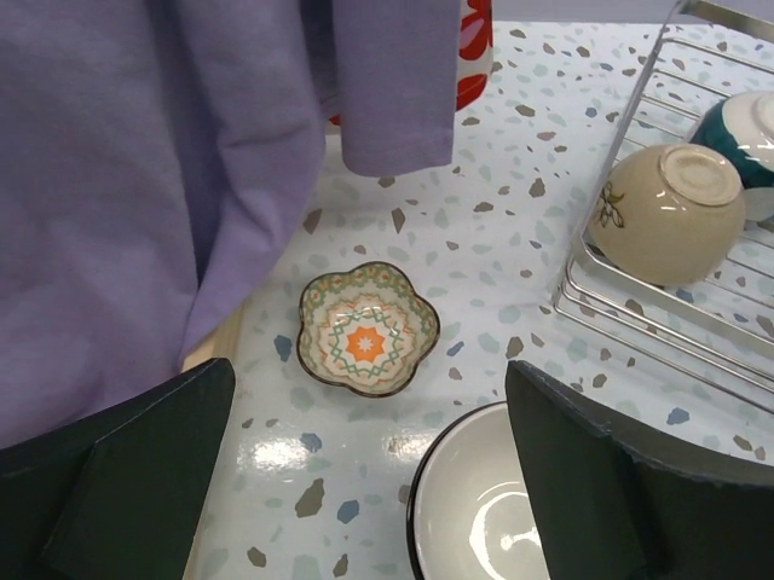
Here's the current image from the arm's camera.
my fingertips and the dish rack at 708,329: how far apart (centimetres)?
35.3 centimetres
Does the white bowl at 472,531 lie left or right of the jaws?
right
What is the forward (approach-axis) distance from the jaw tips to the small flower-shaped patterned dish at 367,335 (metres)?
0.133 metres
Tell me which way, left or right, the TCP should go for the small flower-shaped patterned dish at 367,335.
left
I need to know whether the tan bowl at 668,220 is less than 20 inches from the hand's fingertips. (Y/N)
Y
